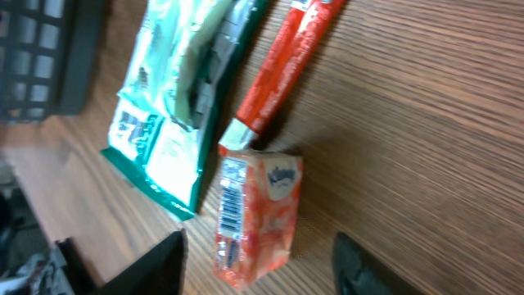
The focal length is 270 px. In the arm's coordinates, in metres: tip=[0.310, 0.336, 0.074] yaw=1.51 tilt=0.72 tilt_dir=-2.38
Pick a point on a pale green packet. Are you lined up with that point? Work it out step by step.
Pale green packet: pixel (162, 168)
Spot straight below the gripper: (332, 206)
Gap right in the picture ≈ -0.154 m
Gap up in the picture ≈ 0.020 m
Picture right, in the arm's axes = (cos(yaw), sin(yaw)) = (cos(1.51), sin(1.51)) = (0.061, 0.998)
Picture up, in the arm's axes = (-sin(yaw), cos(yaw)) = (-0.998, 0.061)
Move = gap right * picture right + gap up * picture up = -0.154 * (0.061, 0.998) + 0.020 * (-0.998, 0.061) = (-0.029, -0.152) m
Goal = tip + move = (0.310, 0.336) + (-0.029, -0.152) = (0.281, 0.184) m
Distance to move = sqrt((-0.029)^2 + (-0.152)^2) = 0.155 m
Lined up (within 0.02 m)? 0.155 >= 0.02, so no
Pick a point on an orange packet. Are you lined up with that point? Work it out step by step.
Orange packet: pixel (260, 180)
Spot straight below the gripper: (332, 206)
Gap right in the picture ≈ -0.022 m
Gap up in the picture ≈ 0.019 m
Picture right, in the arm's axes = (cos(yaw), sin(yaw)) = (cos(1.51), sin(1.51)) = (0.061, 0.998)
Picture up, in the arm's axes = (-sin(yaw), cos(yaw)) = (-0.998, 0.061)
Move = gap right * picture right + gap up * picture up = -0.022 * (0.061, 0.998) + 0.019 * (-0.998, 0.061) = (-0.020, -0.021) m
Goal = tip + move = (0.310, 0.336) + (-0.020, -0.021) = (0.290, 0.315) m
Distance to move = sqrt((-0.020)^2 + (-0.021)^2) = 0.029 m
Lined up (within 0.02 m)? 0.029 >= 0.02, so no
